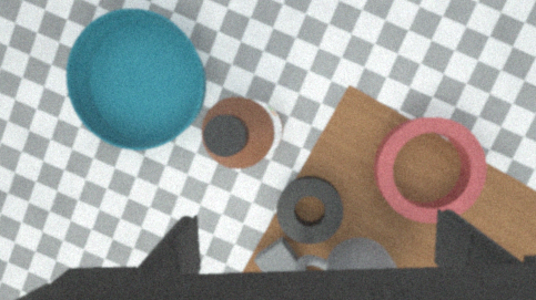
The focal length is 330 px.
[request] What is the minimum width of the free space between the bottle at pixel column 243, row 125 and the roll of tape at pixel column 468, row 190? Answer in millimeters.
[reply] 100mm.
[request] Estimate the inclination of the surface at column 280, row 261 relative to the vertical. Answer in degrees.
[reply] 90°.
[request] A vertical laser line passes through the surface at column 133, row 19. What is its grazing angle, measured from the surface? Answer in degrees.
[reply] 14°.
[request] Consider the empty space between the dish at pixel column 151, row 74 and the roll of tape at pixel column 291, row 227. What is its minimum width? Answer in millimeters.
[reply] 114mm.
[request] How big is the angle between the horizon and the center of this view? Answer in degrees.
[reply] 80°.
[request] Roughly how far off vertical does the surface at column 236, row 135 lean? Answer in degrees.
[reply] 90°.
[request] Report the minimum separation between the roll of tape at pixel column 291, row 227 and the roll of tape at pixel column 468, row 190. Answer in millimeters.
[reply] 40mm.
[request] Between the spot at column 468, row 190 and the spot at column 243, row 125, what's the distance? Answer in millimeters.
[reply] 232mm.
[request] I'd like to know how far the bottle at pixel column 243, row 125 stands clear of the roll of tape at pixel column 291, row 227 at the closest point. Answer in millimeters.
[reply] 38mm.
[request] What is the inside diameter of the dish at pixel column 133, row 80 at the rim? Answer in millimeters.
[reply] 133mm.
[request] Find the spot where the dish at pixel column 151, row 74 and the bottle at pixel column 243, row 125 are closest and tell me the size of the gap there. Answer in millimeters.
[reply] 26mm.
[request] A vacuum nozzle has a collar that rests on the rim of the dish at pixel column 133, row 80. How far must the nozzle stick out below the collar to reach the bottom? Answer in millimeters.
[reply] 25mm.
